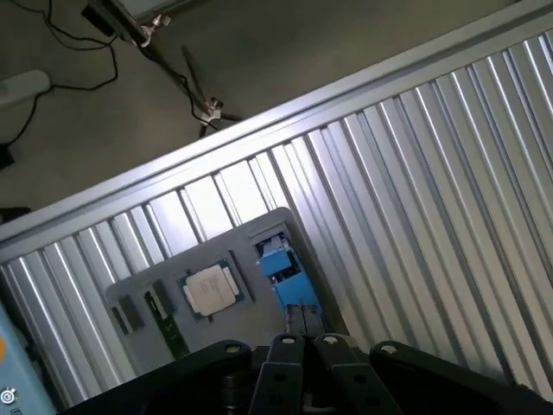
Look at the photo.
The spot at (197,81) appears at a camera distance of 1160 millimetres.
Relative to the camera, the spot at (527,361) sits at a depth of 350 millimetres.
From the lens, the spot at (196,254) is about 342 millimetres away.
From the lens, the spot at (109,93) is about 1164 millimetres away.
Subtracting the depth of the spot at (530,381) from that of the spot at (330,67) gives 802 millimetres.
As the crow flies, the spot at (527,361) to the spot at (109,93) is 1296 millimetres.
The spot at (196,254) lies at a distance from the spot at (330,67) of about 1004 millimetres.
